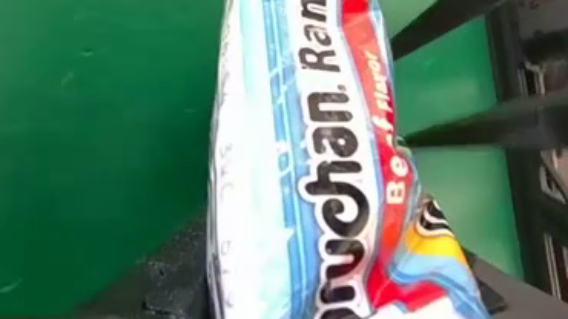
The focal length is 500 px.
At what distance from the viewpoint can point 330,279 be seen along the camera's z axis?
5.9 cm

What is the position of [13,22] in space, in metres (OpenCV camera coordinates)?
(-0.062, -0.031, 0.107)

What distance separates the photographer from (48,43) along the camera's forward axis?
11.3 cm

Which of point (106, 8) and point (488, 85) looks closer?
point (106, 8)

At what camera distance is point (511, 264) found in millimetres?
367

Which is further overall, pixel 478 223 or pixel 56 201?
pixel 478 223

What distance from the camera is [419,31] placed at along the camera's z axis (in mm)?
184

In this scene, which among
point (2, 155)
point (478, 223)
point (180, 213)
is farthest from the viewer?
point (478, 223)

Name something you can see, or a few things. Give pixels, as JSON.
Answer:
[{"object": "blue-edged ramen packet", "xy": [347, 155]}]

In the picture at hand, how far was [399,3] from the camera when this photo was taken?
0.267 m

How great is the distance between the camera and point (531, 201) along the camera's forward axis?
0.378m

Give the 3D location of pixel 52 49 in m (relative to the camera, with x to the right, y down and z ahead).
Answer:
(-0.056, -0.026, 0.114)

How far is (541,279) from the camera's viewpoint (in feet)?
1.256

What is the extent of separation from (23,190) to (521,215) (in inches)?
14.18

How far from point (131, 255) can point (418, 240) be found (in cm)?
8.4

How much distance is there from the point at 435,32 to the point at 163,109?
0.340ft

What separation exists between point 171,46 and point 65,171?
0.049m

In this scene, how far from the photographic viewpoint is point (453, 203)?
29.5 cm
